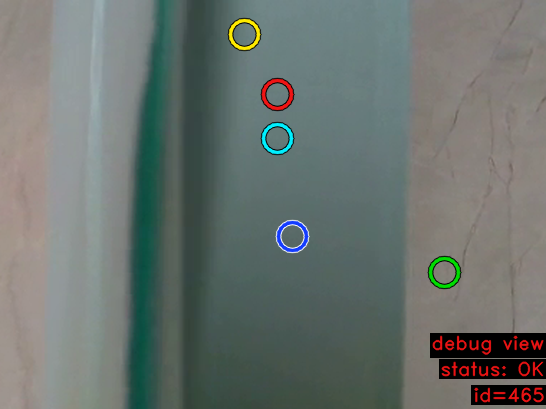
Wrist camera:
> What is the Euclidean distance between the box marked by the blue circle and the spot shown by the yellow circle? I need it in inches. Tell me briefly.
Around 0.9 inches, point to point.
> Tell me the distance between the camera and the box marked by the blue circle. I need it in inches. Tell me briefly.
Around 2.5 inches.
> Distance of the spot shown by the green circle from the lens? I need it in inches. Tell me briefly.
7.7 inches.
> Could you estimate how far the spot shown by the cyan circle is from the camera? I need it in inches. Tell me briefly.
2.6 inches.
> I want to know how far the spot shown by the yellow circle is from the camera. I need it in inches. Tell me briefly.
Roughly 2.6 inches.
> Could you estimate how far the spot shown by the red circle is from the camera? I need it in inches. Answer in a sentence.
I'd estimate 2.6 inches.
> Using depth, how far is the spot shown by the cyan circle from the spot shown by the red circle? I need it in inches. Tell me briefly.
Around 0.2 inches.
